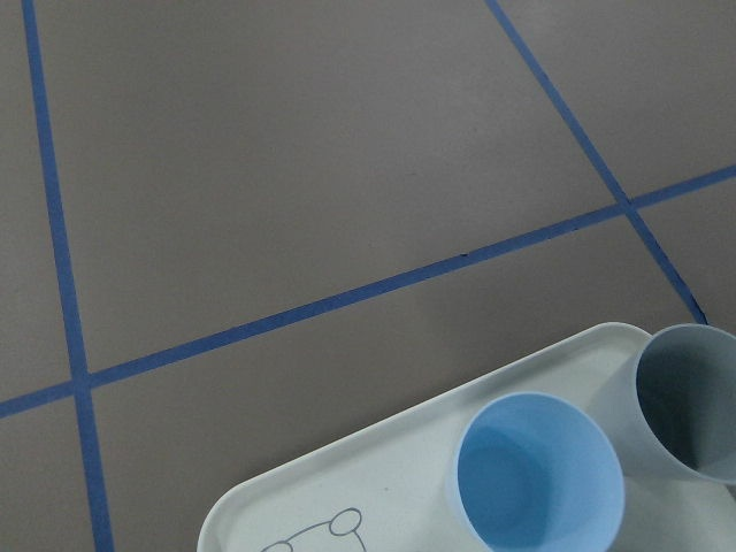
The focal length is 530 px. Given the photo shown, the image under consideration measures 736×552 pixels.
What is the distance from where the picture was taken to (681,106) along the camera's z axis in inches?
17.61

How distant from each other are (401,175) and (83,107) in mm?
259

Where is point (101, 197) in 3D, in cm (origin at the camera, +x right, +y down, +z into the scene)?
(-19.5, -6.0, 39.0)

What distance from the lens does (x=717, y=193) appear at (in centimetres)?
41.1

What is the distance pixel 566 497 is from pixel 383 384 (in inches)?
4.77

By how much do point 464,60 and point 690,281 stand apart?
25.3cm

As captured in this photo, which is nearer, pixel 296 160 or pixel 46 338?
pixel 46 338

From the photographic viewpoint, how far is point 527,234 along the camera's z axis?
39.1cm

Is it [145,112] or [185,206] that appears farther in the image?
[145,112]

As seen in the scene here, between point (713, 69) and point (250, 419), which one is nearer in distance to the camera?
point (250, 419)

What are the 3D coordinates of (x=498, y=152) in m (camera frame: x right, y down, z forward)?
(0.102, -0.100, 0.420)

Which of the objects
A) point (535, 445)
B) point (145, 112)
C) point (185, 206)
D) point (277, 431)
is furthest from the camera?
point (145, 112)

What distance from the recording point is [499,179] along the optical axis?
41.0 centimetres

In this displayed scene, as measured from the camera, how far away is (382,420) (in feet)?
1.062

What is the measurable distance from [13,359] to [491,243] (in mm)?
327

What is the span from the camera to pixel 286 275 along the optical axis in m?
0.369

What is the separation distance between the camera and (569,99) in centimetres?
44.6

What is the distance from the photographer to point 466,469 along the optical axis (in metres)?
0.315

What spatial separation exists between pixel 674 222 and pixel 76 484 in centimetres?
43.8

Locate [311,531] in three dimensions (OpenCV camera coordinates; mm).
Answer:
(-33, 143, 302)

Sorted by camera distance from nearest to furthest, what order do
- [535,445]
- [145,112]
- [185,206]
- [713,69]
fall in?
[535,445]
[185,206]
[145,112]
[713,69]

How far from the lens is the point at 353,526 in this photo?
0.998ft

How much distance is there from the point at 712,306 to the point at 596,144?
0.150 meters
